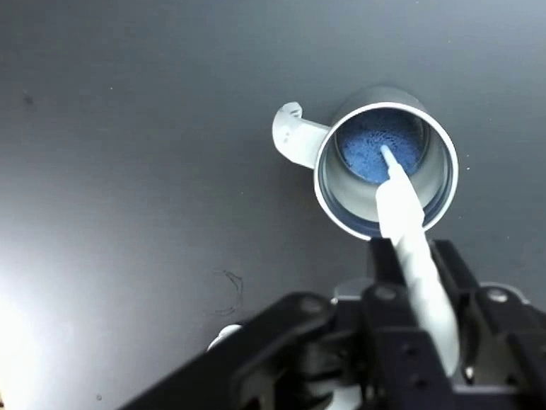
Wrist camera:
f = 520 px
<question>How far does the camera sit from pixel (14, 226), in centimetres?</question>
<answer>Estimated at 63.1 cm.</answer>
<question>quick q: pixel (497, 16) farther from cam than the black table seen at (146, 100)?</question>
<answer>No</answer>
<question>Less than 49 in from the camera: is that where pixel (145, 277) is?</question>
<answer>Yes</answer>
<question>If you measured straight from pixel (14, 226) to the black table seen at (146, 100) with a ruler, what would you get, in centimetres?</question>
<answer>~22.5 cm</answer>
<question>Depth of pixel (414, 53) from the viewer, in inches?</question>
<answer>Roughly 19.6 in.</answer>
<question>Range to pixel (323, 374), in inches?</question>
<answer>It's about 4.7 in away.</answer>
